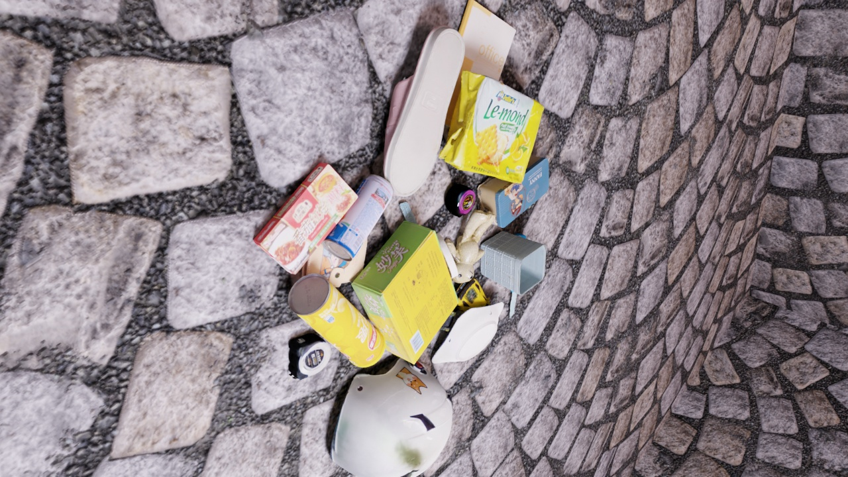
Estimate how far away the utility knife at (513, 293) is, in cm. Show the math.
Opposite edges: (520, 233), (513, 314)
Real size across the line of sight ≈ 18.7 cm
Size in pixels = sqrt((520 - 513)^2 + (314 - 233)^2) = 81 px
Focal length ≈ 610 px
Distance = focal length * real size / size in pixels = 610 * 18.7 / 81 = 140.8 cm
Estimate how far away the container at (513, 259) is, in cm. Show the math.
Opposite edges: (480, 262), (545, 262)
Real size across the line of sight ≈ 13.5 cm
Size in pixels = 545 - 480 = 65 px
Distance = focal length * real size / size in pixels = 610 * 13.5 / 65 = 126.7 cm
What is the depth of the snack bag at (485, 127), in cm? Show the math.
Opposite edges: (494, 79), (469, 172)
Real size across the line of sight ≈ 17.0 cm
Size in pixels = sqrt((494 - 469)^2 + (172 - 79)^2) = 96 px
Distance = focal length * real size / size in pixels = 610 * 17.0 / 96 = 108.0 cm
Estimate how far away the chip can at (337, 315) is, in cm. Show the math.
Opposite edges: (295, 282), (380, 359)
Real size across the line of sight ≈ 18.3 cm
Size in pixels = sqrt((380 - 295)^2 + (359 - 282)^2) = 115 px
Distance = focal length * real size / size in pixels = 610 * 18.3 / 115 = 97.1 cm
